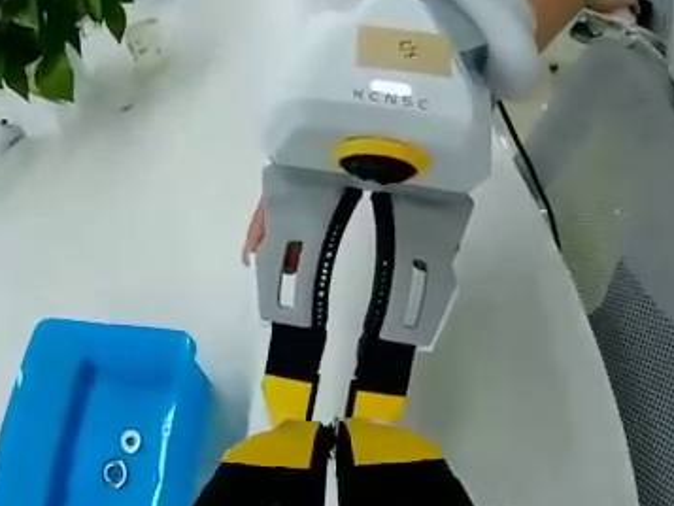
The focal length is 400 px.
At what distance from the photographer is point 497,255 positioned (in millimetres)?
292

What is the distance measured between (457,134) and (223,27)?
31.86 inches

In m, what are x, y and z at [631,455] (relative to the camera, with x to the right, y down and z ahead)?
(0.227, 0.157, 0.212)

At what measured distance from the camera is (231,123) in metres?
0.44

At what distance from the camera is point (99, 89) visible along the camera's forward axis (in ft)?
1.87

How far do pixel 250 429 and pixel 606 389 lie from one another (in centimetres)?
23.4

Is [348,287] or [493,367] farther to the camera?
[348,287]

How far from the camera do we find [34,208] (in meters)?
0.36

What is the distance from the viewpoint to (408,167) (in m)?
0.11

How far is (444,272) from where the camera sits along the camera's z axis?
0.508ft

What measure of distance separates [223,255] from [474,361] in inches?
7.97

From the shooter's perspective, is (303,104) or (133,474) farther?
(133,474)

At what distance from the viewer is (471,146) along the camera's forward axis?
10.2 centimetres

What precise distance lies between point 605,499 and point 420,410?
13.9 cm

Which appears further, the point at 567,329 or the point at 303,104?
the point at 567,329

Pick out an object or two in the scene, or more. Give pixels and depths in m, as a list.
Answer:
- potted plant (27,6): 0.273 m
- blue container (57,410): 0.204 m

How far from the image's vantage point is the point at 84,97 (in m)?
0.56

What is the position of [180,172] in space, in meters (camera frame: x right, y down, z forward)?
(-0.161, -0.082, 0.381)
